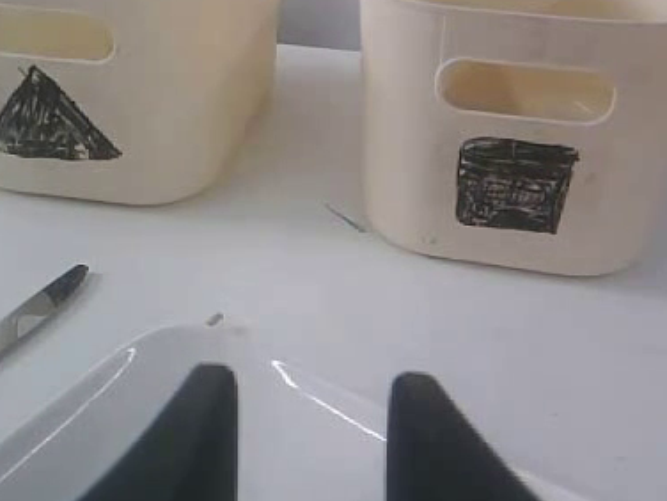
<question>Looking at this photo, what's the depth of point 316,441 (millimetres)? Write numbers in words.</question>
<answer>Three hundred forty-two millimetres.</answer>
<question>How far is point 252,93 away from point 286,102 (millimetres)? Write numbers in words.</question>
<answer>Fifty-four millimetres.</answer>
<question>For point 252,93 and point 380,171, which is farther from the camera?</question>
<answer>Point 252,93.</answer>
<question>How much deeper does point 286,102 sit in the image than point 222,0 (millimetres)? Write numbers in words.</question>
<answer>One hundred sixty-eight millimetres.</answer>
<question>Please tell me the depth of point 598,59 as seen from the camera. (in millimetres) Write numbers in words.</question>
<answer>Three hundred forty-nine millimetres.</answer>
<question>What's the depth to point 657,441 (millimetres)? Write numbers in words.</question>
<answer>Three hundred forty-six millimetres.</answer>
<question>If I drew a straight line from point 316,441 to point 222,0, how long would it be (millimetres)? Write numbers in words.</question>
<answer>Two hundred twenty-four millimetres.</answer>
